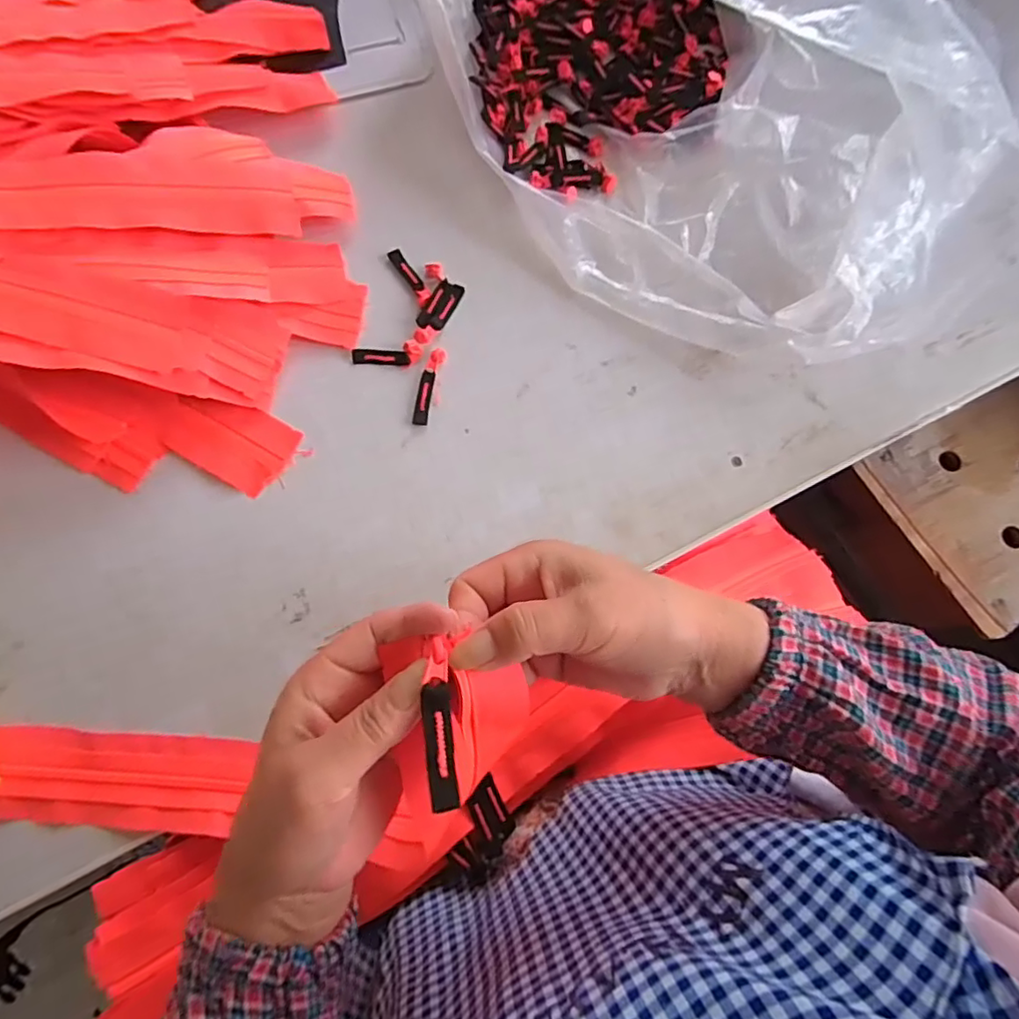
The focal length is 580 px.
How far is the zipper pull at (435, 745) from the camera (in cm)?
23.0
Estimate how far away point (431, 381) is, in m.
0.463
